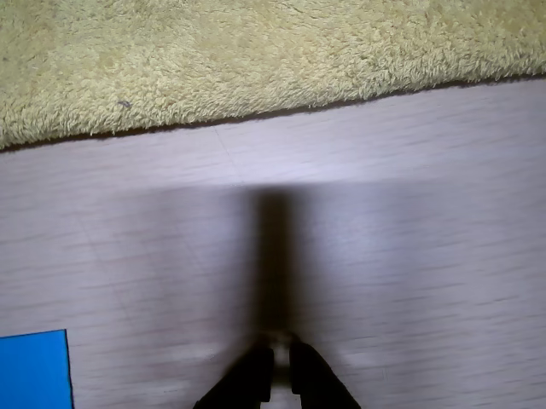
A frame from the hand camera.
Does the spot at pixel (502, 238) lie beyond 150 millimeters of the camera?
Yes
